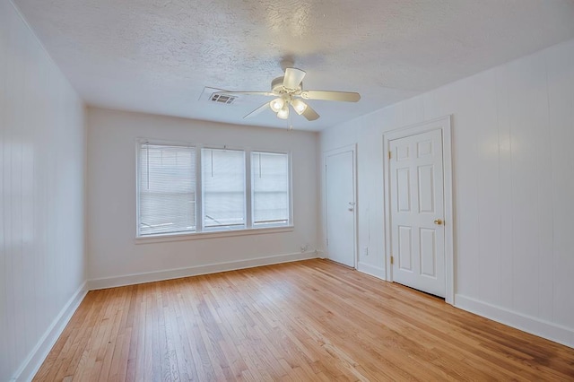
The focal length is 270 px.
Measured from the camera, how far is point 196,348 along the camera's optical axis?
7.43ft

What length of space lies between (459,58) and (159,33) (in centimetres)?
263

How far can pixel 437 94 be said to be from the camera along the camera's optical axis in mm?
3232

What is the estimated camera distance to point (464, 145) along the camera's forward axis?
2971 millimetres

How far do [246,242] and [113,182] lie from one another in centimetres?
225

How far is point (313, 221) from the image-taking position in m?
5.42

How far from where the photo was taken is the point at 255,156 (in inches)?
193

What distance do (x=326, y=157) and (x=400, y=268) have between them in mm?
2441

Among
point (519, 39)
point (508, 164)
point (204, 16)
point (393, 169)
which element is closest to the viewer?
point (204, 16)

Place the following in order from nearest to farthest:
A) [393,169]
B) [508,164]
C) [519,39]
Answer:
[519,39] → [508,164] → [393,169]

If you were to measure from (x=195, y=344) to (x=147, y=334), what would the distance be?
21.1 inches

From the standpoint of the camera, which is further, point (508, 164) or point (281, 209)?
point (281, 209)

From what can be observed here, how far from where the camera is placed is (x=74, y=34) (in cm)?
203

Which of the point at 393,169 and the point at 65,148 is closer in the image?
the point at 65,148

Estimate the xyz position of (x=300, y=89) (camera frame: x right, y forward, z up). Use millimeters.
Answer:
(120, 2445, 937)

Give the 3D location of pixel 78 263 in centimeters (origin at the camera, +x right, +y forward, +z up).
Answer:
(-260, 332, -90)

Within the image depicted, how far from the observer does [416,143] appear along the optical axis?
3.49m

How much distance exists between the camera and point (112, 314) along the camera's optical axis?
9.56 ft

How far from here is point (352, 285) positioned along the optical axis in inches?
147

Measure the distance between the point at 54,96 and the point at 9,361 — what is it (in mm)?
2169

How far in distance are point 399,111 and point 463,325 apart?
8.73 ft

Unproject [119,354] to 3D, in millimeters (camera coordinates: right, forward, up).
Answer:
(-1372, 2180, -1343)

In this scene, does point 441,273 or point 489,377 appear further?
point 441,273
